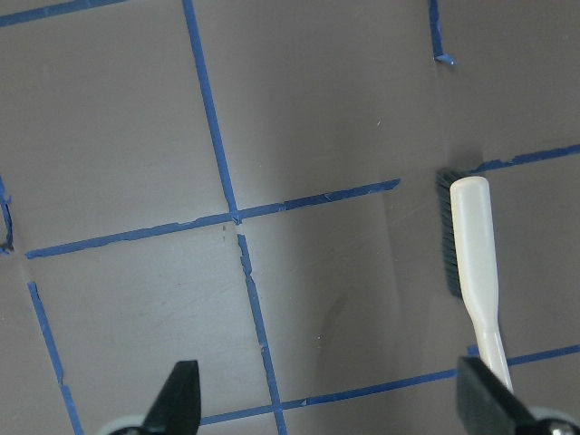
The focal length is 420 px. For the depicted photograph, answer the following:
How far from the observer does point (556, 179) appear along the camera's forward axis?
473 mm

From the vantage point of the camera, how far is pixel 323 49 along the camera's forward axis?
0.432 meters

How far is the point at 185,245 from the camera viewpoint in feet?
1.556

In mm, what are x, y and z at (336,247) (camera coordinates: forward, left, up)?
(481, -44, -36)

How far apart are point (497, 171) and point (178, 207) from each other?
0.352m

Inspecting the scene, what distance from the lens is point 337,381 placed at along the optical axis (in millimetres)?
519

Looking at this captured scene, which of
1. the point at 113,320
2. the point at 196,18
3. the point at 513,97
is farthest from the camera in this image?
the point at 113,320

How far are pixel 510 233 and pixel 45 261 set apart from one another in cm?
52.6

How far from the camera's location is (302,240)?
0.478 meters

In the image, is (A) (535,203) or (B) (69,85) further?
(A) (535,203)

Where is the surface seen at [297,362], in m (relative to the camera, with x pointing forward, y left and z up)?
(0.511, 0.000, -0.176)

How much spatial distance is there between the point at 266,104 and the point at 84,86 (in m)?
0.186

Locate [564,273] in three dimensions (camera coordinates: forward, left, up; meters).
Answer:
(0.498, -0.314, -0.067)

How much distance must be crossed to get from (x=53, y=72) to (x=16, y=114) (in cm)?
6.0

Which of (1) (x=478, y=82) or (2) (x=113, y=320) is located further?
(2) (x=113, y=320)

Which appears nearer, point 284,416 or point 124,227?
point 124,227

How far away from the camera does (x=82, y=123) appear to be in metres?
0.440

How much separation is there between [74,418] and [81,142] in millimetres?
336

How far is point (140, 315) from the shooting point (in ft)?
1.611

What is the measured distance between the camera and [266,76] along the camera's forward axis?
436 millimetres

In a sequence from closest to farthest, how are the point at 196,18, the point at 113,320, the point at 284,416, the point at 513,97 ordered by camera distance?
the point at 196,18, the point at 513,97, the point at 113,320, the point at 284,416

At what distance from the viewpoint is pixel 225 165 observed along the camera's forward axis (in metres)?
0.456

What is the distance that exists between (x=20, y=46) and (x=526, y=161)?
0.542m
